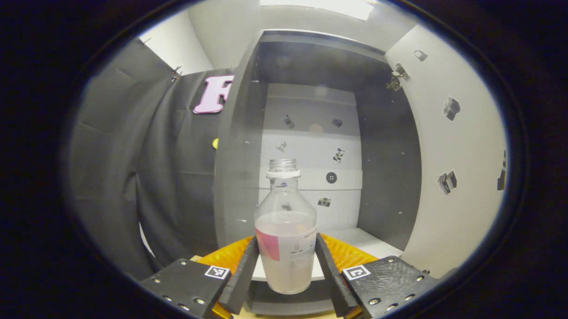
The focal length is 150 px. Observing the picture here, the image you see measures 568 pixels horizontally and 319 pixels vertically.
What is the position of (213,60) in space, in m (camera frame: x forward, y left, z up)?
(1.816, 1.249, 1.979)

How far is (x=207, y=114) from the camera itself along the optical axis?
72.0 centimetres

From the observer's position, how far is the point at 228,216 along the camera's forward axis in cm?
18.4

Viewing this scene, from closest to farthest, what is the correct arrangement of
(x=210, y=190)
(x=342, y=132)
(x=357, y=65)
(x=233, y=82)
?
(x=233, y=82)
(x=357, y=65)
(x=342, y=132)
(x=210, y=190)

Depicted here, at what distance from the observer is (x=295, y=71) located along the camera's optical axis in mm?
441

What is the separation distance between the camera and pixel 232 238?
0.19 metres

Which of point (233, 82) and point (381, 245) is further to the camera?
point (381, 245)

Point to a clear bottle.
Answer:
(285, 216)

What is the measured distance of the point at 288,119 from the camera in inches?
20.89

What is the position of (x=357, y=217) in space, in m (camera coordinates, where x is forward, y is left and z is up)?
(0.460, -0.275, -0.245)

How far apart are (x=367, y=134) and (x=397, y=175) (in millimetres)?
227

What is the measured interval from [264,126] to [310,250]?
480 millimetres

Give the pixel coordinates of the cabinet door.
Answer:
[454, 147]

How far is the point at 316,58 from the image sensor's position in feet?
1.13

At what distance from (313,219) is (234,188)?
14.3 cm

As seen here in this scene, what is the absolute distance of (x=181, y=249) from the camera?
22.38 inches

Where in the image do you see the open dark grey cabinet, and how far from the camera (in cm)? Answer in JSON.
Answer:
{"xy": [316, 64], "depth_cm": 38.2}

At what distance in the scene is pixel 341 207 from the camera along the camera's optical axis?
1.535 ft

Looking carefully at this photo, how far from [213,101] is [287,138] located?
57.3 cm

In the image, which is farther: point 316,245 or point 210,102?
point 210,102
